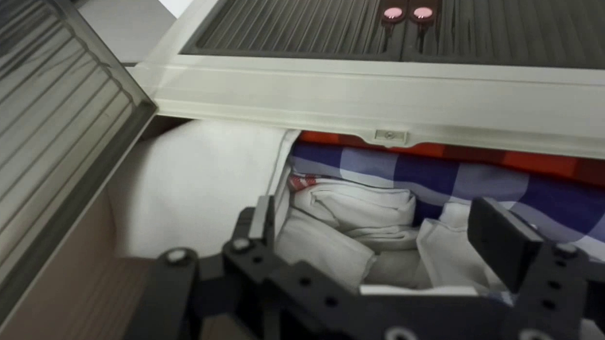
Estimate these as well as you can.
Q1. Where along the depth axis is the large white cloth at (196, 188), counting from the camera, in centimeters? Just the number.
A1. 29.4

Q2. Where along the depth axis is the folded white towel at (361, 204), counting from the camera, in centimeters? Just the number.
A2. 30.9

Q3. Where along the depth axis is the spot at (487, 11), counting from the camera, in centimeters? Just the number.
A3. 29.1

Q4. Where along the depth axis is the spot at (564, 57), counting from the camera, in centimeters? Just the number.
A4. 24.3

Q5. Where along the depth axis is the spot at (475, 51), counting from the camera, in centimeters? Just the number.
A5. 26.2

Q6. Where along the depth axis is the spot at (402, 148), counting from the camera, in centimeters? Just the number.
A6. 26.7

